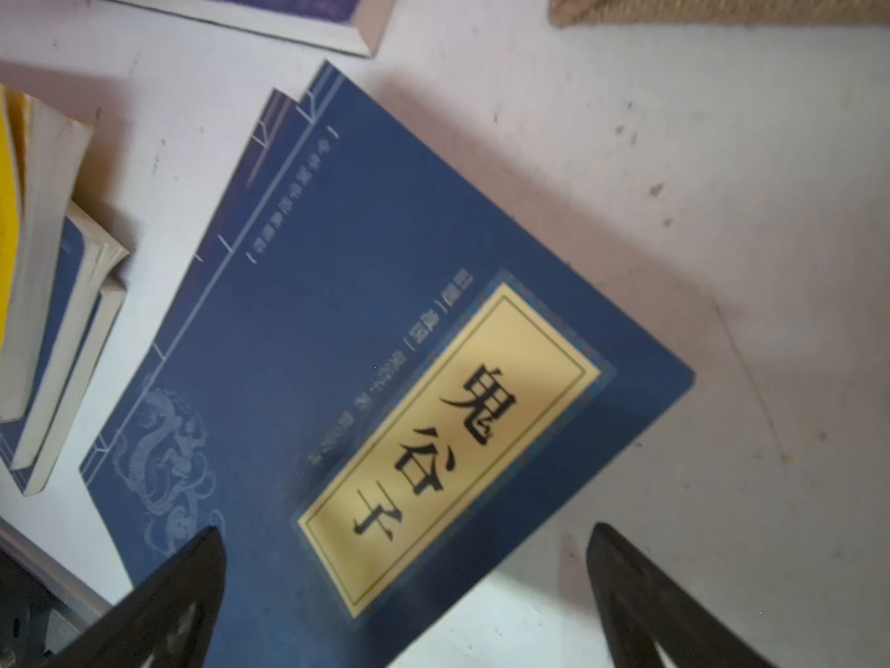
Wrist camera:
the yellow title label at (449, 445) forward separation from the jaw tips along the approach axis = 0.018 m
sideways move to the yellow title label at (449, 445) = right 0.010 m
Image vertical correction to aim the jaws at the yellow title label at (449, 445) = up
